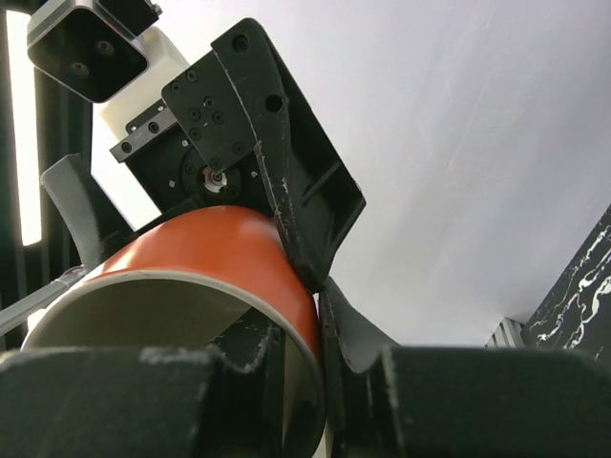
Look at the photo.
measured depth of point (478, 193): 621 mm.
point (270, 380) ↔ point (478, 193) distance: 632 mm.
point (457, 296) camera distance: 705 mm.
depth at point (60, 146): 2054 mm.
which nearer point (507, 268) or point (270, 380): Point (270, 380).
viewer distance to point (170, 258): 90 mm.
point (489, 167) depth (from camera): 600 mm.
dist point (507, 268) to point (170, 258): 689 mm.
